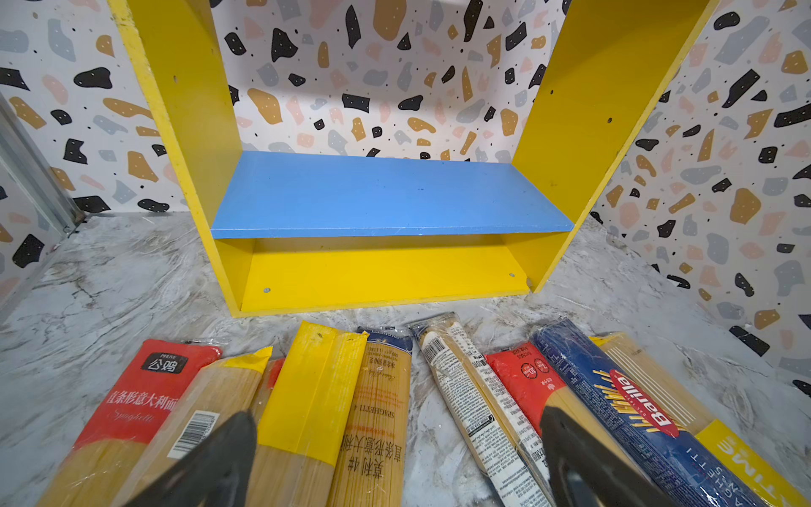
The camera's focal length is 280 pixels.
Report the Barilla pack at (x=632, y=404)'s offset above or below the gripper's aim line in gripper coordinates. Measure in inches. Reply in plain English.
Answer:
The TCP, moving up or down in the gripper's frame to center on the Barilla pack at (x=632, y=404), needs to go 8.1 inches down.
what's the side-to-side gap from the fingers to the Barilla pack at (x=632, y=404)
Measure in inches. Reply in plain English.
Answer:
Compared with the fingertips, the Barilla pack at (x=632, y=404) sits off to the side by 11.3 inches right.
